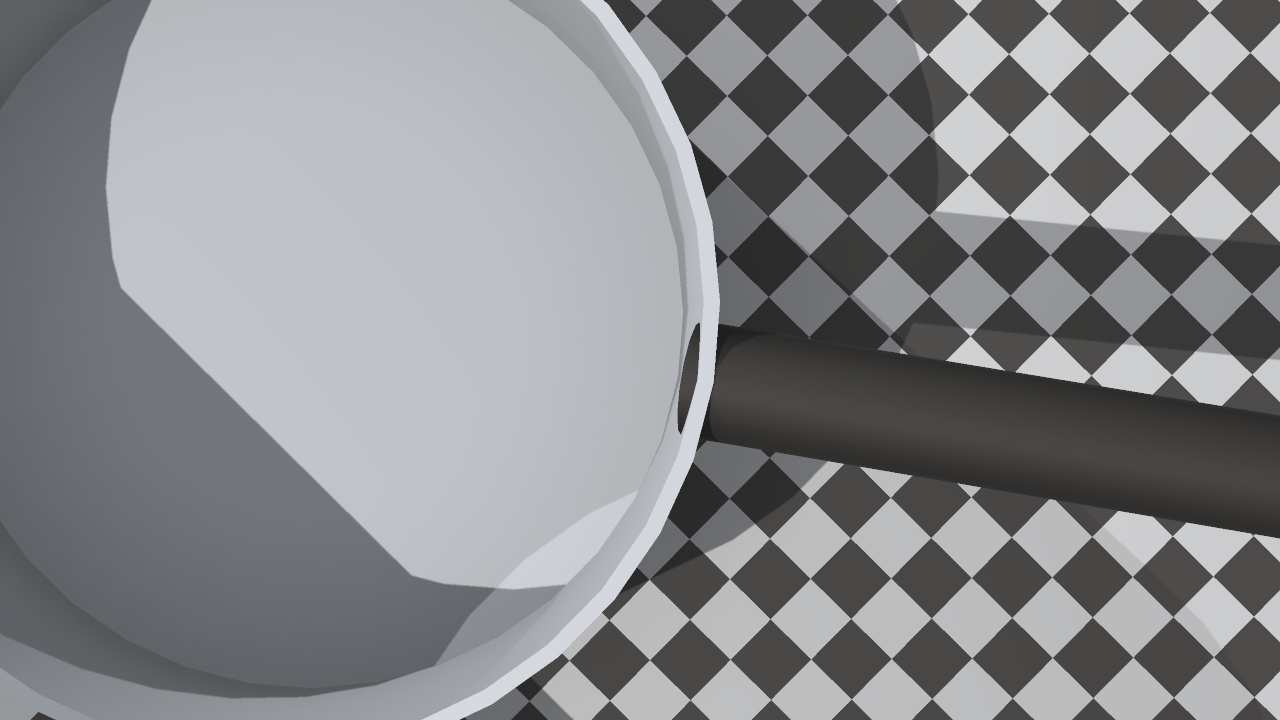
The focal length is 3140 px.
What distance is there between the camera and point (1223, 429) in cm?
56.3

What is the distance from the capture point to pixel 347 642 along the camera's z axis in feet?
2.194

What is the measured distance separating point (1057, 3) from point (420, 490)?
0.563 ft

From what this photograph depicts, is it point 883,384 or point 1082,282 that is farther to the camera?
point 1082,282

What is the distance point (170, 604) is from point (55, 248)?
80mm

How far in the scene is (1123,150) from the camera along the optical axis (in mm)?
673

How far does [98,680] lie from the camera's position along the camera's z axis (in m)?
0.614

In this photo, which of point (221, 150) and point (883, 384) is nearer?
point (883, 384)

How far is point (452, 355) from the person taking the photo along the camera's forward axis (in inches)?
26.34

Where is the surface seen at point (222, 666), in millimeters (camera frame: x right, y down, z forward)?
(-89, 65, 669)

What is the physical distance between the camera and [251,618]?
2.194ft

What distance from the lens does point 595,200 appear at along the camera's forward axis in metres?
0.669

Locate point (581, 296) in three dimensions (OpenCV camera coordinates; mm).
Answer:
(-12, -14, 669)

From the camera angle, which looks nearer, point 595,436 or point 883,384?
point 883,384

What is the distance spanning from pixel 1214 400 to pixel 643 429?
12.3 centimetres

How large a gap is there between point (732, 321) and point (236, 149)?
112mm

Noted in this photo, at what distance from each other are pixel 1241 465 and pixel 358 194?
20.7 cm

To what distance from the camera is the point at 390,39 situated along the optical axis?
2.196 feet

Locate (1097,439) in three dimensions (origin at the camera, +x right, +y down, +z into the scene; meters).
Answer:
(0.082, 0.014, 0.565)

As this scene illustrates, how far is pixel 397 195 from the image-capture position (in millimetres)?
669

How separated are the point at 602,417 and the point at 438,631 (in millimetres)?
57
